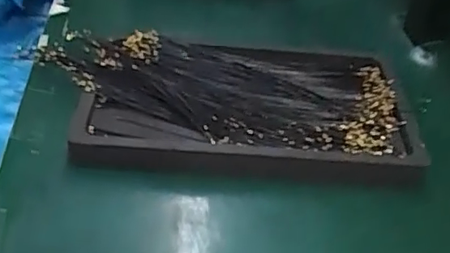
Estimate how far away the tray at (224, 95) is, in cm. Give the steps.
Edge pixels: (21, 56), (390, 74)
Physical span ≈ 28.3 cm
Apparent span = √((390 − 21)² + (74 − 56)²) = 369 px
Focal length ≈ 570 px
Depth = focal length × physical span ÷ apparent span = 570 × 28.3 ÷ 369 = 43.7 cm
